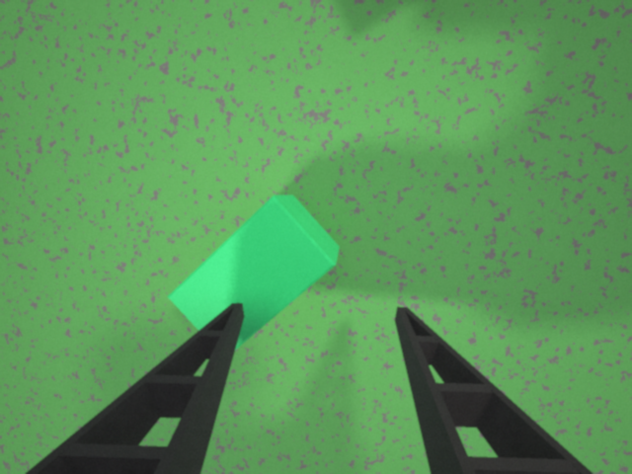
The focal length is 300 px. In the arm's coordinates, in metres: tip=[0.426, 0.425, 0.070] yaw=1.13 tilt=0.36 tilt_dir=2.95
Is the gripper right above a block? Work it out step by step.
Block: pixel (259, 267)
Where the gripper would land: (327, 278)
Error right in the picture ≈ -0.024 m
Error up in the picture ≈ 0.015 m
Picture right, in the arm's axes = (cos(yaw), sin(yaw)) = (cos(1.13), sin(1.13)) = (0.427, 0.904)
Picture up, in the arm's axes = (-sin(yaw), cos(yaw)) = (-0.904, 0.427)
Move = error right × picture right + error up × picture up = -0.024 × (0.427, 0.904) + 0.015 × (-0.904, 0.427) = (-0.024, -0.015) m
Goal = tip + move = (0.426, 0.425) + (-0.024, -0.015) = (0.402, 0.410) m
Distance to move = √((-0.024)² + (-0.015)²) = 0.028 m
Lined up (within 0.02 m)? 0.028 ≥ 0.02, so no
